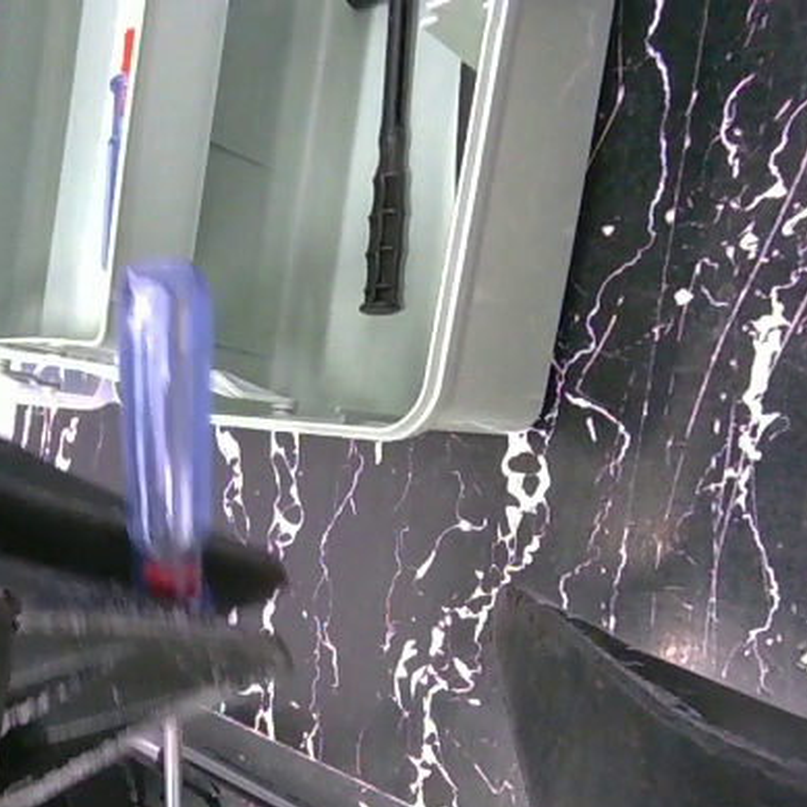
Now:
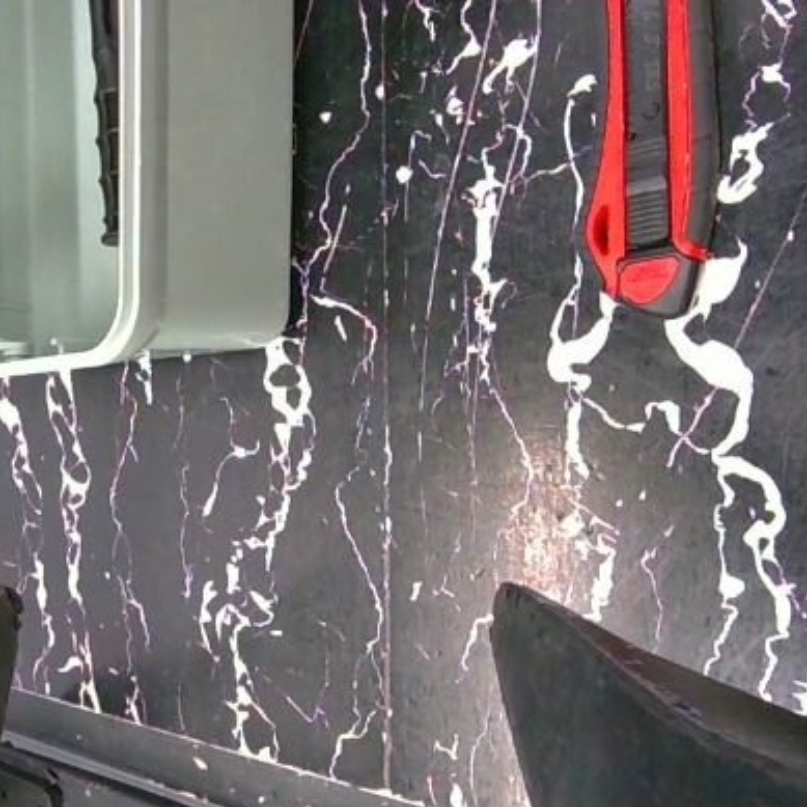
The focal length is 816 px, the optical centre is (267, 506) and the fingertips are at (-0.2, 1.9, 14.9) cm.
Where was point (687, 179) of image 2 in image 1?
out of view
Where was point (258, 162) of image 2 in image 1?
[542, 270]
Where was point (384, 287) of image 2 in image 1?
[645, 398]
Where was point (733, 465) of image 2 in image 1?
out of view
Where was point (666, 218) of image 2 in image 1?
out of view
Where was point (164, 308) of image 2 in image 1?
[451, 402]
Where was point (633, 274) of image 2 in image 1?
out of view
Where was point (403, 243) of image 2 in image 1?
[672, 361]
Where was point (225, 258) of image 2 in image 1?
[504, 356]
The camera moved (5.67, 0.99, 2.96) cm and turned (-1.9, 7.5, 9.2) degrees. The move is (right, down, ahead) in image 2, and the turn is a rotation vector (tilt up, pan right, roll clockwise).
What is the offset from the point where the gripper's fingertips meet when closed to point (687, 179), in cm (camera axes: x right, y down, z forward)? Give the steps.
Match in image 1: out of view, so can't triangulate
Estimated depth ≈ 24.2 cm
Right of the camera ≈ 12.6 cm
Down from the camera ≈ -9.9 cm
Offset = (right, down, depth) - fingertips = (12.6, -9.9, 24.2) - (-0.2, 1.9, 14.9) = (12.8, -11.8, 9.3) cm
Is that point where the fingertips would close? no
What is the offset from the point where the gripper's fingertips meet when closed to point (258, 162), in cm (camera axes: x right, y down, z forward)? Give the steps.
Match in image 1: (542, 270)
Lens distortion: small
Without the rotation = (542, 270) rotated by (1.9, -7.5, -9.2) degrees = (388, 217)
Parallax in x = 388 - 258 = 130 px
Pixels from centre = 388 - 267 = 121 px
Depth = (focal length * move right - pixels from centre * move ahead) / parallax = (816 * 5.67 - 121 * 2.96) / 130 = (4626.72 - 358.16) / 130 = 4268.56 / 130 = 32.8 cm
Right of the camera = (x - centre x) * depth / focal length = (258 - 267) * 32.8 / 816 = -0.4 cm
Down from the camera = (y - centre y) * depth / focal length = (162 - 506) * 32.8 / 816 = -13.8 cm
Offset = (right, down, depth) - fingertips = (-0.4, -13.8, 32.8) - (-0.2, 1.9, 14.9) = (-0.2, -15.7, 17.9) cm
Is that point where the fingertips would close? no
